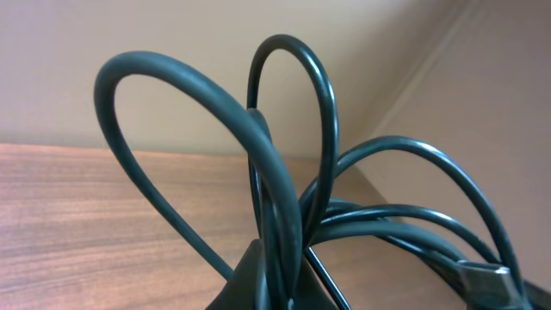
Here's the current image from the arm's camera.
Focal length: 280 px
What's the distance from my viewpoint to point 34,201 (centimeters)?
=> 42.8 cm
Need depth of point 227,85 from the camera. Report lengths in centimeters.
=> 60.7 cm
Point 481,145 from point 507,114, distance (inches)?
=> 3.4 in
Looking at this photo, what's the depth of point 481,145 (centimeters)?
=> 68.5 cm
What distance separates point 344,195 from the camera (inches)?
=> 32.0 in
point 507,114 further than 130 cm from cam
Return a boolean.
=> False
